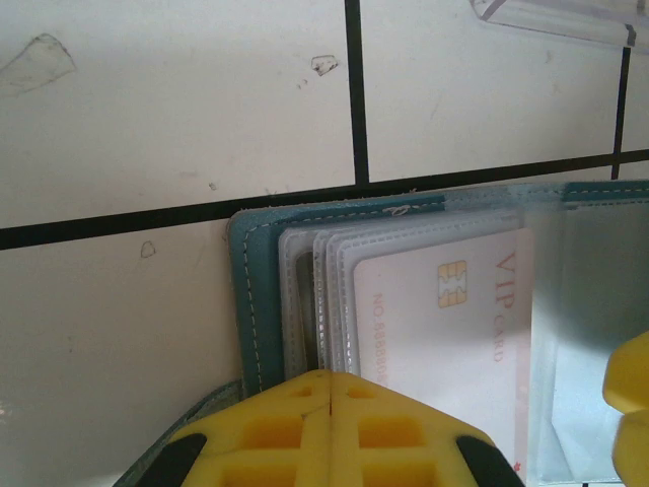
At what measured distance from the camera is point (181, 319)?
0.295 feet

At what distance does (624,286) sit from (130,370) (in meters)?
0.140

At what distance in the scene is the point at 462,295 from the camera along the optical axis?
0.100 meters

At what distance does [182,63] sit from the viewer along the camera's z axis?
80 millimetres

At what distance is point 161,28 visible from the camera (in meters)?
0.077

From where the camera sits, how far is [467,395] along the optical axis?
10.7 centimetres

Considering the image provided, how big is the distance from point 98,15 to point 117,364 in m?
0.069

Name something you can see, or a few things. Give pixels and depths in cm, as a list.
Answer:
- pale credit card (446, 324): 10.0 cm
- teal card holder (247, 304): 9.0 cm

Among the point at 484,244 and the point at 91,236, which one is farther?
the point at 484,244

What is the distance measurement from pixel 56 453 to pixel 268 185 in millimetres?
73

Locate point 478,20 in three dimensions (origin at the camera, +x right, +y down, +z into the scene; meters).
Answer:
(0.041, -0.060, 0.105)

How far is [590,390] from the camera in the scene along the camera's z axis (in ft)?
0.420

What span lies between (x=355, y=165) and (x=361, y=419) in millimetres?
58

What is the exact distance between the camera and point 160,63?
79 mm

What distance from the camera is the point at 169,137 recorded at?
82 mm

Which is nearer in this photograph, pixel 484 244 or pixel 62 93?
pixel 62 93

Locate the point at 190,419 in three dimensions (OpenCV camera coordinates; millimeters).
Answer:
(-31, 41, 93)
